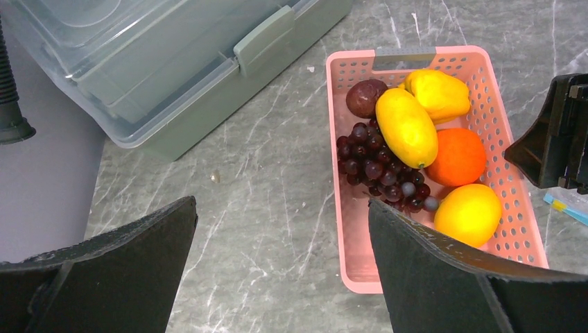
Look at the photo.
If you stood in front of the camera looking at it, would the basket near [515, 244] be on your right?
A) yes
B) no
B
As seen from the camera, a string stretched from the fruit near [468, 214] to the gripper would run in which direction, right or left?
A) left
B) right
A
